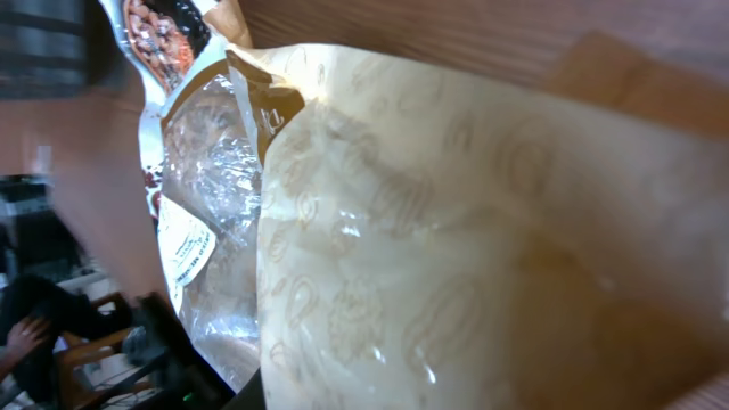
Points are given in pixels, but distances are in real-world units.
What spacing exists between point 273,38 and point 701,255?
0.789 ft

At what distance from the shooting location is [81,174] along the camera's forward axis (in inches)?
20.20

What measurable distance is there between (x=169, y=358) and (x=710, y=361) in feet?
1.26

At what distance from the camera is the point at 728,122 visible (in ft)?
0.39

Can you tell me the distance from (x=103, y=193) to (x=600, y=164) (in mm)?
542

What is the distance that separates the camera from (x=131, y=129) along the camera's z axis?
39.1 cm

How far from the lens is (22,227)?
9.909ft

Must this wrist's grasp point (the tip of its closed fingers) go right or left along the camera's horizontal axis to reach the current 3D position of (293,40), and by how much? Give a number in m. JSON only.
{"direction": "left", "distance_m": 0.042}

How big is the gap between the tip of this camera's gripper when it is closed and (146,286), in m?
0.42

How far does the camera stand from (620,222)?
13.4cm

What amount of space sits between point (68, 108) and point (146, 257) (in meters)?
0.26

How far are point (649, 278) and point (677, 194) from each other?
0.03 meters

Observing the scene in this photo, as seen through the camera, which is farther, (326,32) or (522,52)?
(326,32)

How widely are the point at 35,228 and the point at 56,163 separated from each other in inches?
133.69

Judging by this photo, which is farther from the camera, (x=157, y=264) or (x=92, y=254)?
(x=92, y=254)

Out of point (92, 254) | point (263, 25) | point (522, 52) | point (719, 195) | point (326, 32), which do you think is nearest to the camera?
point (719, 195)

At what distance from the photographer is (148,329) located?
1.251 feet

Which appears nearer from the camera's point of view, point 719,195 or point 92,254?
point 719,195

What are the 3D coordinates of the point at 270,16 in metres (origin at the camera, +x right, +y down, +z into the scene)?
(-0.058, -0.120, 0.236)

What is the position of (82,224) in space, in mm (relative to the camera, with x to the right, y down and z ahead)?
(-415, 32, 545)

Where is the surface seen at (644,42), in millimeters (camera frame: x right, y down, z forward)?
(98, -56, 126)

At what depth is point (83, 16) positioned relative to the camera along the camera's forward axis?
324 millimetres

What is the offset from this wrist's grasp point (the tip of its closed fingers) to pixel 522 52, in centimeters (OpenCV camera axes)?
(6.6, -9.6, 5.6)

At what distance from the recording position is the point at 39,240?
307.5 centimetres

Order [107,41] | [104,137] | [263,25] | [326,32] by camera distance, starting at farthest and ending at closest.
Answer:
[104,137], [107,41], [263,25], [326,32]

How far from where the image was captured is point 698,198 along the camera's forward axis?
12.4 centimetres

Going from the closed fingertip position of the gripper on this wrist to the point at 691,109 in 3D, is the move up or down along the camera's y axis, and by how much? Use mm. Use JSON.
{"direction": "up", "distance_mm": 66}
